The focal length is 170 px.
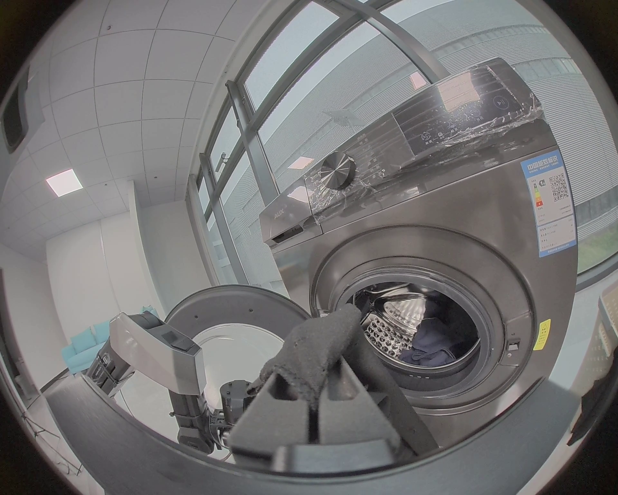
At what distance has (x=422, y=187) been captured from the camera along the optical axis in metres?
0.177

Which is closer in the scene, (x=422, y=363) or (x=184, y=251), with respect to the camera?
(x=422, y=363)

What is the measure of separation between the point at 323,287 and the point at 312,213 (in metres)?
0.171

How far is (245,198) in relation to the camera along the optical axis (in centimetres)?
201.3

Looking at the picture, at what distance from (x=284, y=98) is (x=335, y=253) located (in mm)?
1628

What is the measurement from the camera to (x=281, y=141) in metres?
1.360

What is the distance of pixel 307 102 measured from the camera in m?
1.061

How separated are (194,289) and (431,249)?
3988 mm

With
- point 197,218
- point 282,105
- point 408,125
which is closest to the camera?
point 408,125

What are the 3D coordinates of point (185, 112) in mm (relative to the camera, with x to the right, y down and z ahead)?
(-1706, -1836, 1564)

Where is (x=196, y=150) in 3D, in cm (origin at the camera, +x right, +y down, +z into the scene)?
(-201.5, -171.8, 237.7)

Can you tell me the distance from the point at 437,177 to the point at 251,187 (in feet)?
6.454

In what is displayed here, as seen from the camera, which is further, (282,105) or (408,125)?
(282,105)

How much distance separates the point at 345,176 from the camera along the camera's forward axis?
231mm

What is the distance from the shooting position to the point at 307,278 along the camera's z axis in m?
0.390

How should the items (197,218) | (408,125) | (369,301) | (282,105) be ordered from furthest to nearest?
(197,218), (282,105), (369,301), (408,125)

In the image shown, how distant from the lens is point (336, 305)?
1.142 ft

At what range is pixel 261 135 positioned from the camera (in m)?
1.528

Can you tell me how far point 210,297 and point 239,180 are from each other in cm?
208.3

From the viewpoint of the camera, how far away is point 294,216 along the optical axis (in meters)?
0.344

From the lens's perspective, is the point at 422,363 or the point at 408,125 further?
the point at 422,363

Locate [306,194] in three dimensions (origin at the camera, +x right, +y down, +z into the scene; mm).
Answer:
(-6, -99, 310)

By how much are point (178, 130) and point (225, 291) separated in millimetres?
2921
